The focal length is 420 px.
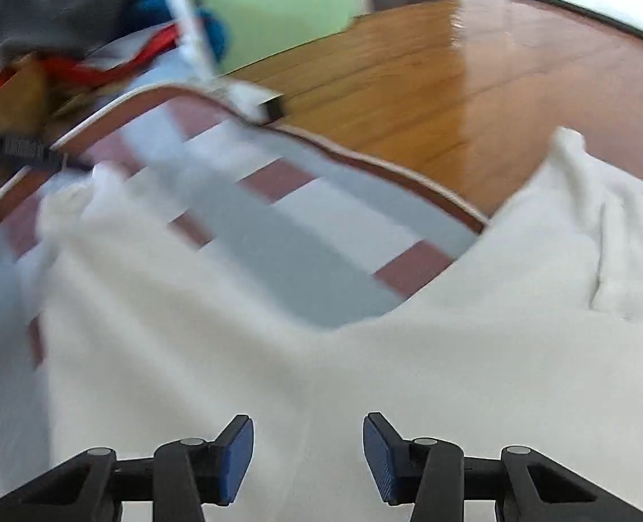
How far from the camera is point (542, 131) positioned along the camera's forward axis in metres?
0.458

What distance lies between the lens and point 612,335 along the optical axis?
229 millimetres

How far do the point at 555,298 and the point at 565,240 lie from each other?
0.212ft

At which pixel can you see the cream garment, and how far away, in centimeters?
(425, 344), 24.6 centimeters

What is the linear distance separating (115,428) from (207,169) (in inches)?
12.75

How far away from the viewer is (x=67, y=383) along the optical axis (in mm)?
265

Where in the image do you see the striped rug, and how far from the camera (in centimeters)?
[289,225], 38.0 centimeters

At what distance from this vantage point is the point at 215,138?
1.747 ft

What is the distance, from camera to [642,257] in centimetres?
27.1

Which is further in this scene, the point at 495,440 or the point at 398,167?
the point at 398,167

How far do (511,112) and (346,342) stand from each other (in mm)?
421

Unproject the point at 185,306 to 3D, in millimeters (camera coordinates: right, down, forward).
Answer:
(-97, 31, 291)

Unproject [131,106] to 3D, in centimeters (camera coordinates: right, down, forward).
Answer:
(-25.3, -22.0, 51.3)

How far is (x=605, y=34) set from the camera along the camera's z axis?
77.6 cm

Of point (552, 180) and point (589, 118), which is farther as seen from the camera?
point (589, 118)

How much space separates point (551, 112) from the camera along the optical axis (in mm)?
490

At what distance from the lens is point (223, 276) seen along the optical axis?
0.317 meters

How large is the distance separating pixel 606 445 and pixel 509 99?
1.603 ft

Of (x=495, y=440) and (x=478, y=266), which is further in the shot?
(x=478, y=266)
